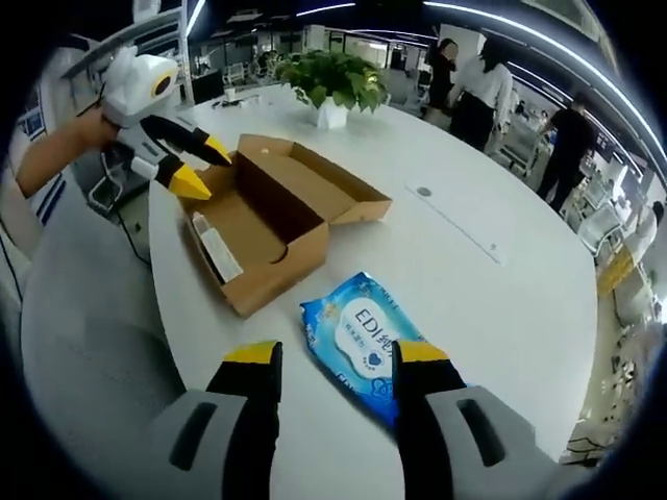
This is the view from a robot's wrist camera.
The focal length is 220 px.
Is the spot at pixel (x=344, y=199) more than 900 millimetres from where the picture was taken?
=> No
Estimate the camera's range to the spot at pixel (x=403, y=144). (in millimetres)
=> 674 millimetres
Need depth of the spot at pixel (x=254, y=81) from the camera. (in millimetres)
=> 4407 millimetres
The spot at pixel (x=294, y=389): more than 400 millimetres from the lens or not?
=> No
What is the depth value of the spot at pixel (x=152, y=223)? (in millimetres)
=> 378 millimetres
